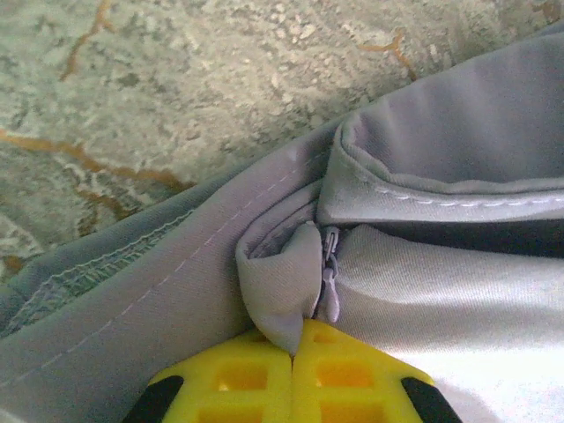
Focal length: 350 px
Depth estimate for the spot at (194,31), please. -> about 2.6 inches
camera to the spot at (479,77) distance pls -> about 3.3 inches
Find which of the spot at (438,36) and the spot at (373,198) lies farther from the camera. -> the spot at (438,36)
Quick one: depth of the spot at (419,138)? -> about 3.0 inches
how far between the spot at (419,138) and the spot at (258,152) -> about 1.4 inches
